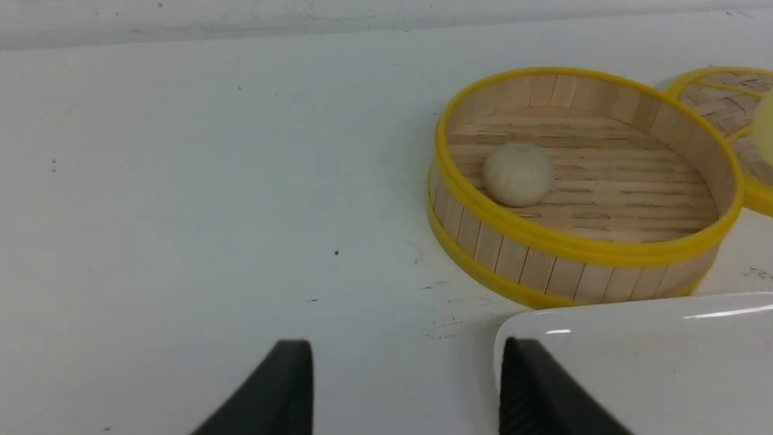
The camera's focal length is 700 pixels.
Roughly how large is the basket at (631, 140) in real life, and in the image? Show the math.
Real size: about 22.4 cm
Edges: (428, 187), (742, 187)
Size in the image = 742 - 428 = 314 px
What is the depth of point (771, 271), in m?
0.530
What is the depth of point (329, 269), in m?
0.502
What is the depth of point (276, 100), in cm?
65.4
